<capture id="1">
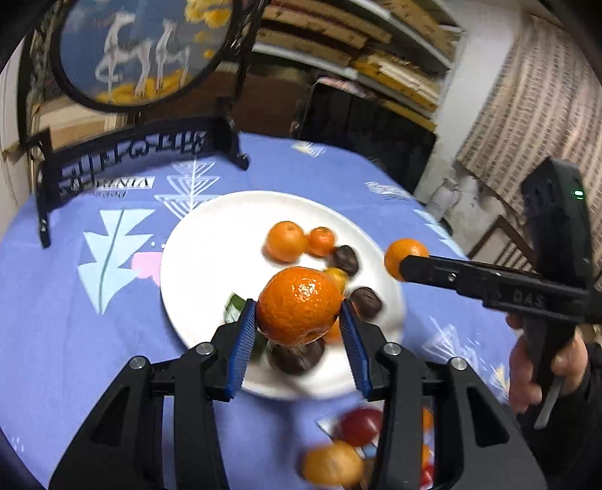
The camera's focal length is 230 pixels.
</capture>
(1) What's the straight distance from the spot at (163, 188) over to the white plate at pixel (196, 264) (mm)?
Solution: Approximately 182 millimetres.
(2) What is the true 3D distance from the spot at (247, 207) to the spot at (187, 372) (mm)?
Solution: Approximately 251 millimetres.
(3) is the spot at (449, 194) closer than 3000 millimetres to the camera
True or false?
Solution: True.
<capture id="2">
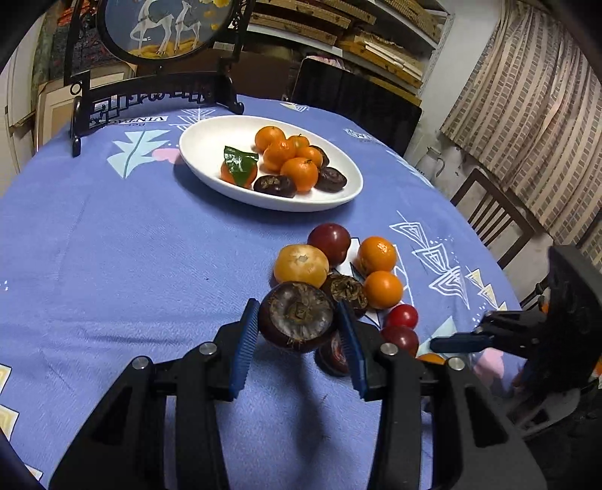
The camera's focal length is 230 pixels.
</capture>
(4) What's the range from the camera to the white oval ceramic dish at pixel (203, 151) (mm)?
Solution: Approximately 274 millimetres.
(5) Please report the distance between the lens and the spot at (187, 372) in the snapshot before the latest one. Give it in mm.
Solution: Approximately 61 millimetres.
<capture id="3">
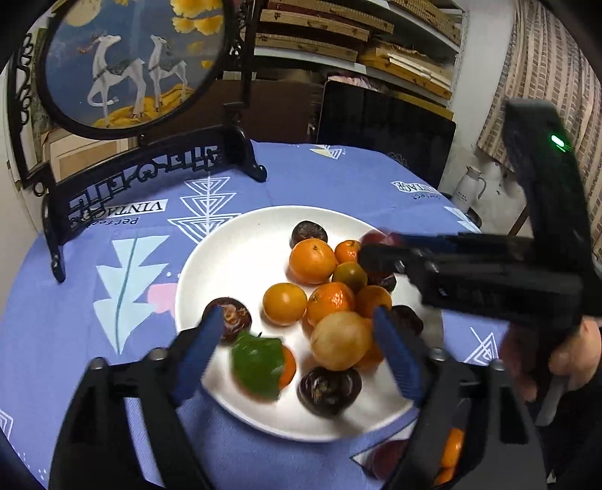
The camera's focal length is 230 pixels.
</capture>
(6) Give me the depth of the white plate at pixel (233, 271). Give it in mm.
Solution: Approximately 232 millimetres.
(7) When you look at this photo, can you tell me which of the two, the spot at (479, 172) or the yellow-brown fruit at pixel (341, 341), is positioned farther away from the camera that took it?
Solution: The spot at (479, 172).
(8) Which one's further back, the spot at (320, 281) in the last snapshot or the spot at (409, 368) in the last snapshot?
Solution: The spot at (320, 281) in the last snapshot.
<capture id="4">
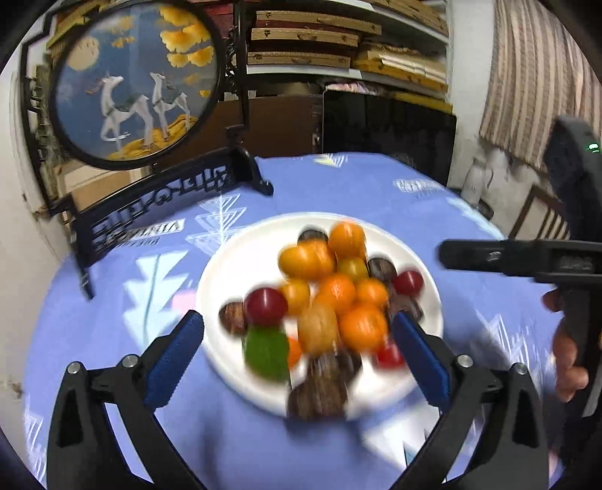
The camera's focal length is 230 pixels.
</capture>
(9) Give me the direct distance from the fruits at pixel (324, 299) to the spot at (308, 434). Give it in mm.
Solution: Approximately 124 millimetres.
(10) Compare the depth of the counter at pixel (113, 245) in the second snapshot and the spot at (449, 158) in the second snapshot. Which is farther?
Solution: The spot at (449, 158) in the second snapshot.
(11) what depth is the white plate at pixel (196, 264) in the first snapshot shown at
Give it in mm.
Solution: Approximately 218 millimetres.
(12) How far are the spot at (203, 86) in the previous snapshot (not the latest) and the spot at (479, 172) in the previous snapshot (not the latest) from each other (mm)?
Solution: Approximately 1471 millimetres.
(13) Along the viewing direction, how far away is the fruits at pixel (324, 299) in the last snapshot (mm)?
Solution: Approximately 206 millimetres.
